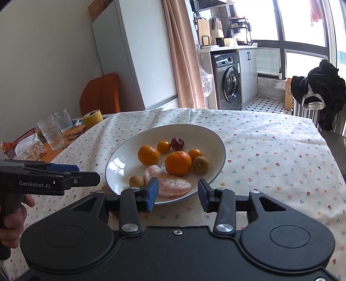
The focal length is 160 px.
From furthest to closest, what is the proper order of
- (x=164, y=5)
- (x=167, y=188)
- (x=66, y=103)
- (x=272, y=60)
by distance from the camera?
(x=272, y=60) > (x=66, y=103) > (x=164, y=5) > (x=167, y=188)

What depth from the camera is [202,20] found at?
1.273 m

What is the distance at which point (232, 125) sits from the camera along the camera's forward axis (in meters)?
0.381

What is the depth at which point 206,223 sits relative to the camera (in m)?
0.186

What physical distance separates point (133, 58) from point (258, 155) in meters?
0.941

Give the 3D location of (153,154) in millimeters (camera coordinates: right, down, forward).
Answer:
(-43, 22, 290)

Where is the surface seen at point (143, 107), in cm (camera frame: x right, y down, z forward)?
(-23.5, -24.3, 107.2)

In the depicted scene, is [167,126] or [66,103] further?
[66,103]

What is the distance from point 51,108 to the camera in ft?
3.297

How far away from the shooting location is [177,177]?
241 millimetres

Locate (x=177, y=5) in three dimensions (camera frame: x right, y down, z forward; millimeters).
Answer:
(-2, -1043, 902)

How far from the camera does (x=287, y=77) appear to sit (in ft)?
6.508

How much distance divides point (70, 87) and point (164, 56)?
0.824 m

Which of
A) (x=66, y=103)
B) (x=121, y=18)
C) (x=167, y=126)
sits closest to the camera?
(x=167, y=126)

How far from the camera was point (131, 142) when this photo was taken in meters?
0.327

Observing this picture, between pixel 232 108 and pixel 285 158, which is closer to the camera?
pixel 285 158

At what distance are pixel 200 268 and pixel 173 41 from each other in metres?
1.276

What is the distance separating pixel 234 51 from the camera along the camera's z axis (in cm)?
165.7

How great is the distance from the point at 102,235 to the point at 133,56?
1052mm

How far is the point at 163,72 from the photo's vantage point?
3.605ft

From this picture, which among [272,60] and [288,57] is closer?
[288,57]

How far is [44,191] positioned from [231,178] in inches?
9.83

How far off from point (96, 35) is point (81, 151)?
1.194 metres
